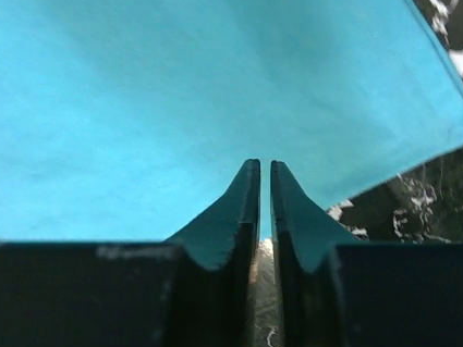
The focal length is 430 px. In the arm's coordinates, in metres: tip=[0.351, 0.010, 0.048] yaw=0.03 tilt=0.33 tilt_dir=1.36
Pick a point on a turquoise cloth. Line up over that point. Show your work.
Turquoise cloth: pixel (145, 20)
Going straight down, the gripper lands at: (257, 110)
Error right in the image ≈ -0.040 m
Error up in the image ≈ 0.042 m
Image right, in the arm's axes = (cos(yaw), sin(yaw)) = (cos(0.03), sin(0.03)) = (1.000, 0.030)
Image up, in the arm's axes = (-sin(yaw), cos(yaw)) = (-0.030, 1.000)
Move = error right × image right + error up × image up = -0.040 × (1.000, 0.030) + 0.042 × (-0.030, 1.000) = (-0.041, 0.041) m
New position = tip + move = (0.351, 0.010) + (-0.041, 0.041) = (0.310, 0.051) m
Length of the move = √((-0.041)² + 0.041²) = 0.058 m
Lined up before moving (within 0.02 m)? 0.058 ≥ 0.02, so no
